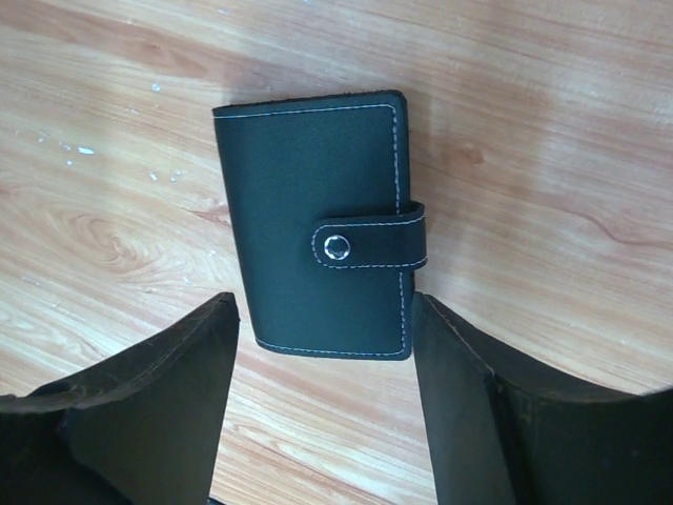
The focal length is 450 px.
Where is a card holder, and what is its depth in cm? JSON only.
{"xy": [313, 152], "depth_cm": 16.1}
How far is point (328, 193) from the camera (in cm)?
16.4
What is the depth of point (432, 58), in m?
0.154
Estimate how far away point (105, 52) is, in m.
0.191
